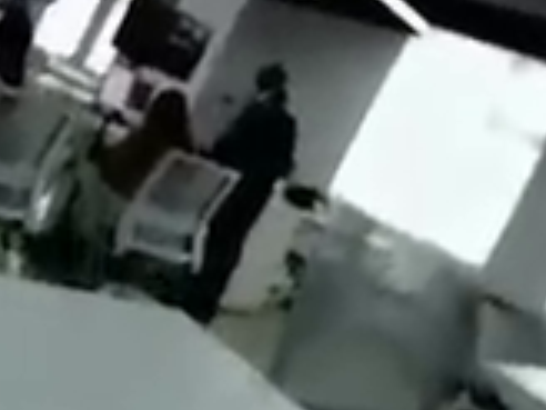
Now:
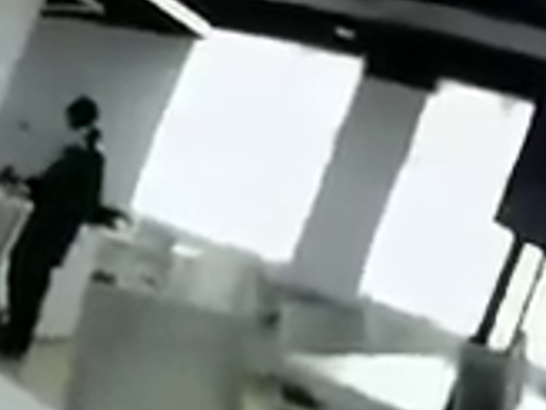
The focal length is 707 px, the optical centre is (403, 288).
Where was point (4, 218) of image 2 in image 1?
[210, 184]
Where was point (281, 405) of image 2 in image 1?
[466, 406]
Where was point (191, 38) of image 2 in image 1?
[407, 33]
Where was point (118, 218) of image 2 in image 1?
[316, 200]
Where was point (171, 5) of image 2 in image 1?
out of view
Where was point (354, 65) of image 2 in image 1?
out of view
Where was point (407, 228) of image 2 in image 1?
out of view
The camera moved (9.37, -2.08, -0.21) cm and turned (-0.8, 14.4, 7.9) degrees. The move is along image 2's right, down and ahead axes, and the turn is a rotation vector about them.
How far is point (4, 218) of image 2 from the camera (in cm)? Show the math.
Same point in image 1: (210, 184)
Lens distortion: too large to triangulate
Estimated depth ≈ 272.9 cm
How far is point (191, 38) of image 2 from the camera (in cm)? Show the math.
Same point in image 1: (407, 33)
Lens distortion: too large to triangulate
Estimated depth ≈ 547.3 cm
